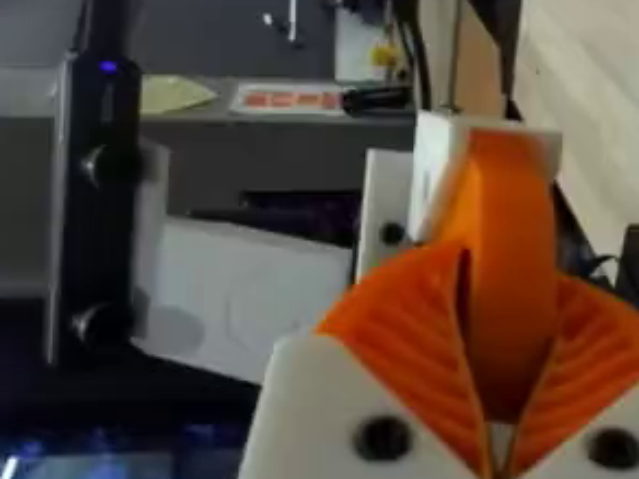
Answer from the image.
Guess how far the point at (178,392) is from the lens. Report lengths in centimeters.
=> around 363.0 cm
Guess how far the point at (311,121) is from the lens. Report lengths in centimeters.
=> around 342.9 cm
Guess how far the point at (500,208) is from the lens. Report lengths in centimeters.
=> around 18.2 cm
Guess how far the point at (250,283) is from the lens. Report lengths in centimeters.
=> around 32.3 cm
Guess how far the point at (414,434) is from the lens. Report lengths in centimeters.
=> around 14.6 cm
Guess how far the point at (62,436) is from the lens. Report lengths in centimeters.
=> around 374.4 cm
